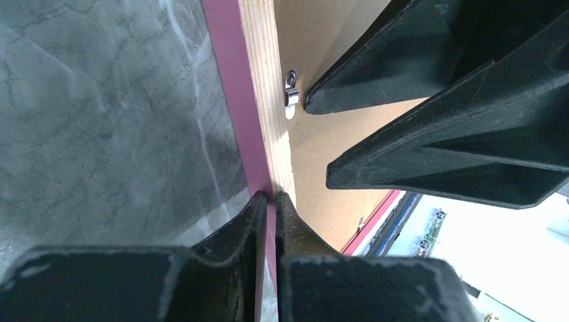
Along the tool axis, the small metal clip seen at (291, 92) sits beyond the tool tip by 1.2 inches.
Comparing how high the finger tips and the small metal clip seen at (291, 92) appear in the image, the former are lower.
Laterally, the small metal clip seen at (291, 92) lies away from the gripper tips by 0.4 inches to the right.
